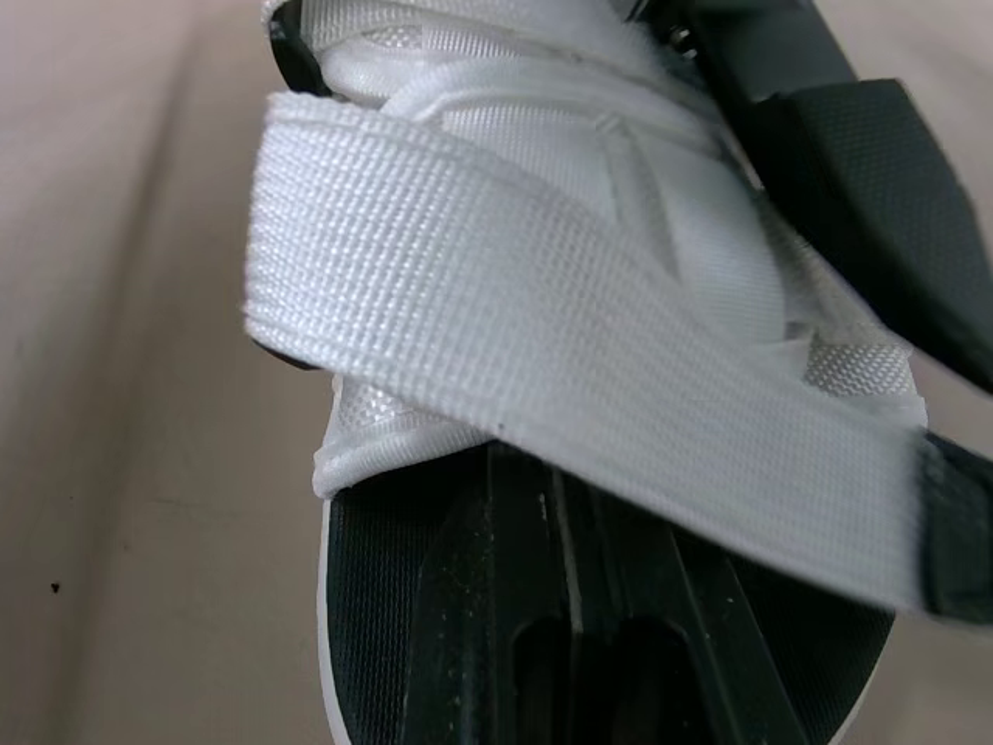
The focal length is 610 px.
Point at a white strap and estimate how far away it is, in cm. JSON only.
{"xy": [463, 287], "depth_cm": 5.7}
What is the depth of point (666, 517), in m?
0.06
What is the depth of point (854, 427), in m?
0.07
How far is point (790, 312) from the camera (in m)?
0.08
